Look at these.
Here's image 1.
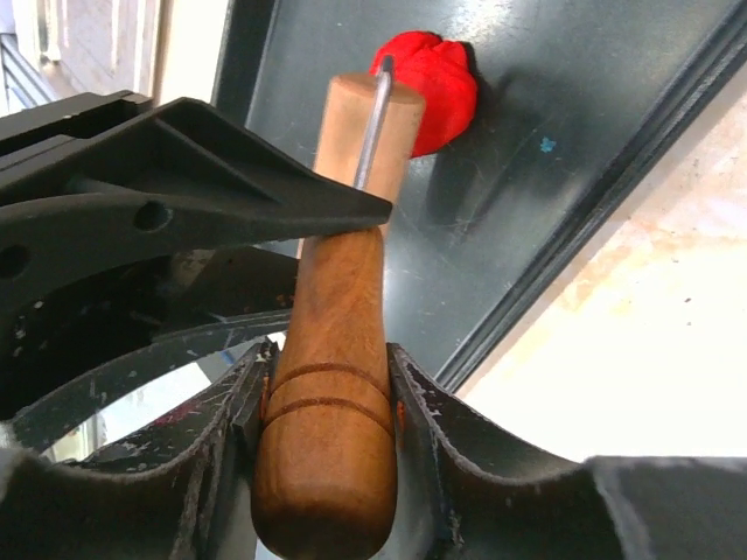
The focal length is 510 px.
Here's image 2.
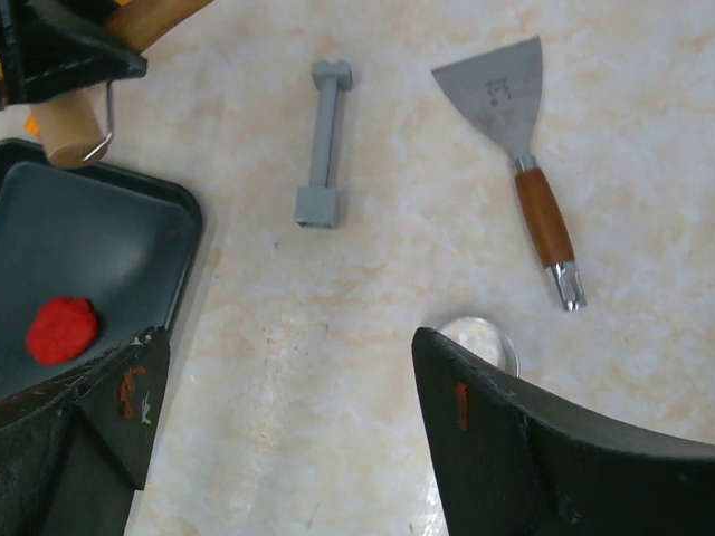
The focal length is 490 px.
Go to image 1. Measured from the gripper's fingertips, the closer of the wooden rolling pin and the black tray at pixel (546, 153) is the wooden rolling pin.
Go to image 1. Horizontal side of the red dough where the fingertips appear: left
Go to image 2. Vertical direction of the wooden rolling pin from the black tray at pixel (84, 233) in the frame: up
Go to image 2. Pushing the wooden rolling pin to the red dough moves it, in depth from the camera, farther
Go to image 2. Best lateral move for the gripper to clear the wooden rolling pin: right.
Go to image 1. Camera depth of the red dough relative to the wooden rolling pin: farther.
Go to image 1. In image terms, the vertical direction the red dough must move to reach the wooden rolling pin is down.
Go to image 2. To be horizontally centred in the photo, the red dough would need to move right.
